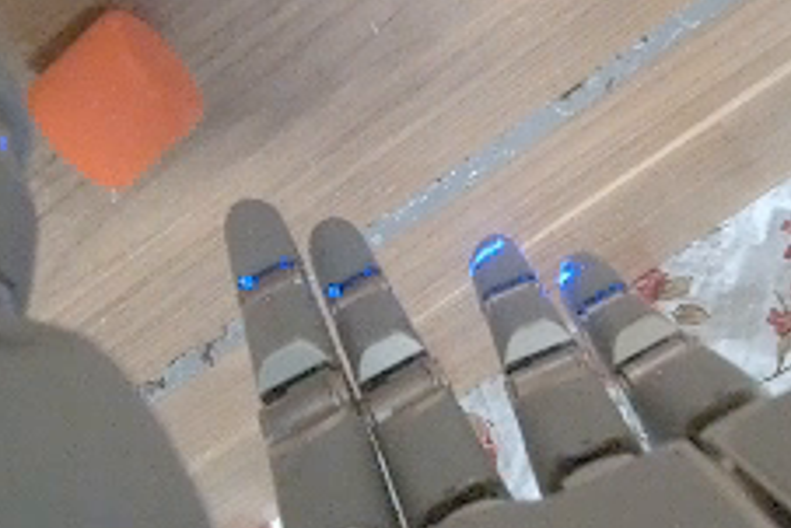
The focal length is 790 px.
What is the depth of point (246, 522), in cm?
52.7
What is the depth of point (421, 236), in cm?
32.4
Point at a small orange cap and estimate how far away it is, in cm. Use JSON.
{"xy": [113, 99], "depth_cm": 16.0}
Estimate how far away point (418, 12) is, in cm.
21.7
